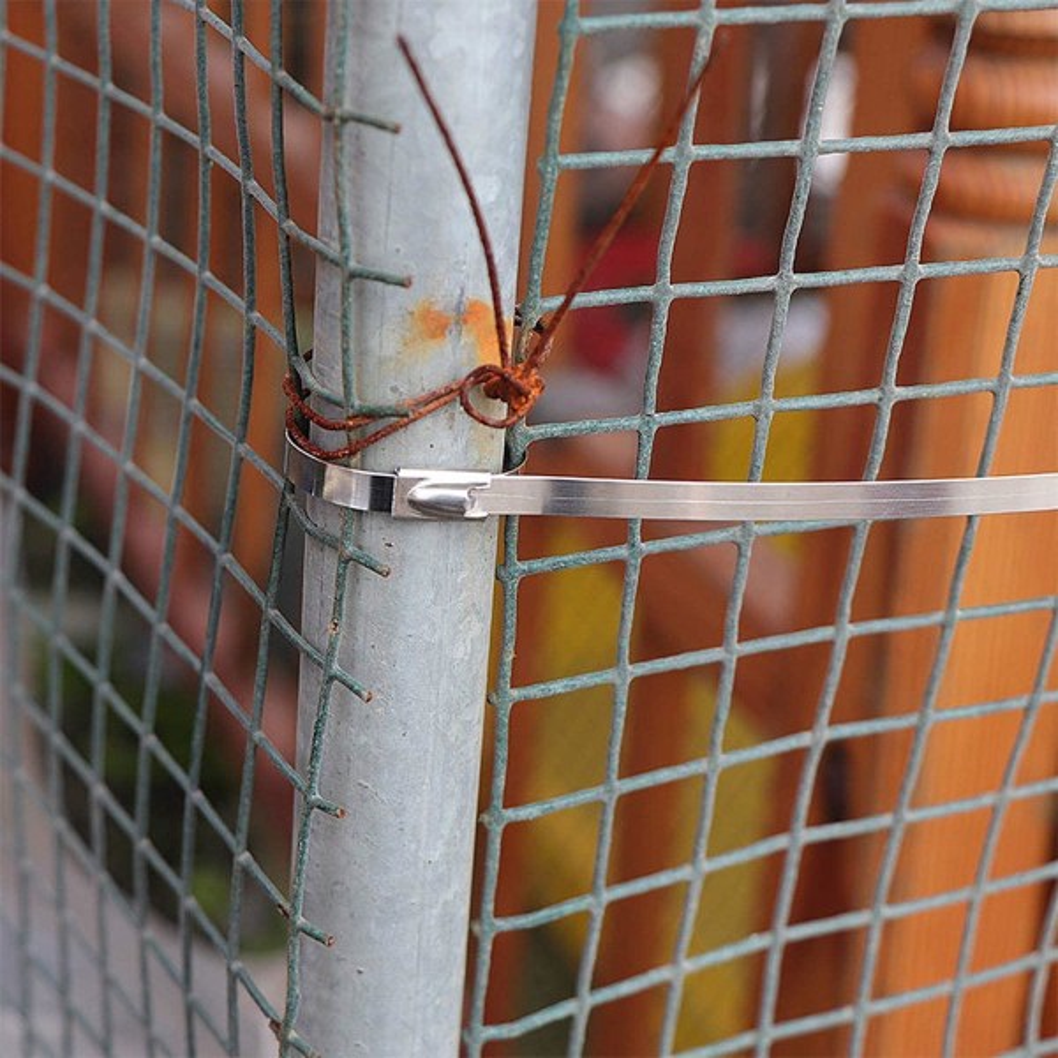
To grasp the wire mesh knot, what opening width is needed? Roughly is fine.
For the wire mesh knot, the width is 0.01 m.
